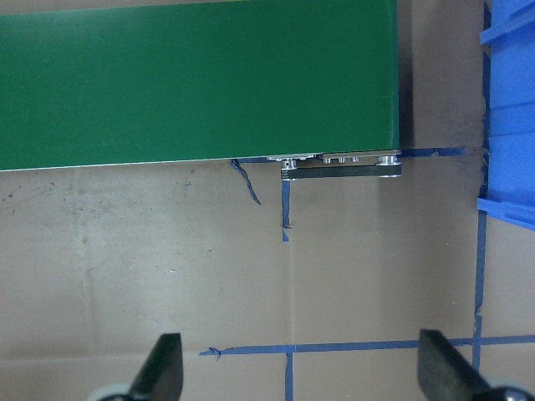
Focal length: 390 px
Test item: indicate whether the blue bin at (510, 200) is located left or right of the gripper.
right
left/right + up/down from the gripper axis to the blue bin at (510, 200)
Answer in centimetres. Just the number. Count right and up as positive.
[24.3, 3.5]
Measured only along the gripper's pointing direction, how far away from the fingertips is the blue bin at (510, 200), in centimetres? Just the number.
25.3
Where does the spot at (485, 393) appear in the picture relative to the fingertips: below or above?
below
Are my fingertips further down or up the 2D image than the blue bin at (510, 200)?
down
